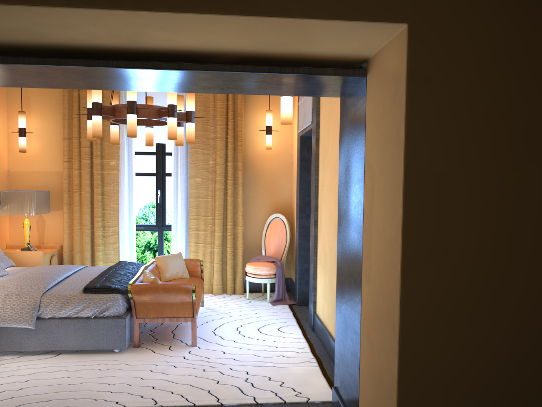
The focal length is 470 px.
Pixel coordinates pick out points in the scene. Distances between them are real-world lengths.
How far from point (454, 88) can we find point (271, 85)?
109 cm

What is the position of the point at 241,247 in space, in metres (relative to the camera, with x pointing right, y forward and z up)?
(-0.42, 6.53, -0.47)

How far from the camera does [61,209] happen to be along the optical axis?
21.2ft

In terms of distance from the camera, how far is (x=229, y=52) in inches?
92.9

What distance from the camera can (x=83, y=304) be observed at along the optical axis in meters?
4.17

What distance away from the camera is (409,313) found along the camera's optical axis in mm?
1993

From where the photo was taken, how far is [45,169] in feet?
21.0

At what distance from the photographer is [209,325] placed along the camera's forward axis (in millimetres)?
5095

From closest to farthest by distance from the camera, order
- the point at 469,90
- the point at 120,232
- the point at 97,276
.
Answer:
the point at 469,90
the point at 97,276
the point at 120,232

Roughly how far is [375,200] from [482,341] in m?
0.79

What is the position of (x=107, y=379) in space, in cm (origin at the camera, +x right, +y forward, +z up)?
(-128, 367, -129)

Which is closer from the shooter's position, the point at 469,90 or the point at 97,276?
the point at 469,90

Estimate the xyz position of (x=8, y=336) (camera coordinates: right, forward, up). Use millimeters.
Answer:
(-2296, 4099, -1077)

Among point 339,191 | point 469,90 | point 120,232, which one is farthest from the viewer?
point 120,232

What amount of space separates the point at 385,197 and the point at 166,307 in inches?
112

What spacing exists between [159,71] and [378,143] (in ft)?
3.82

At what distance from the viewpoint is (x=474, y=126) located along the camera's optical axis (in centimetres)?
197

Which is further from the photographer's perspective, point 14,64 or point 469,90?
point 14,64

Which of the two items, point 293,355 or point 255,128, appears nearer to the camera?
point 293,355

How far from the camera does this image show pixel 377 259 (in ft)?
7.50

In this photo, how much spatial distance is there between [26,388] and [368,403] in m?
2.57

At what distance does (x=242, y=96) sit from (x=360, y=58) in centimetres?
415

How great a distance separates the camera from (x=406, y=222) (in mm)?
1967
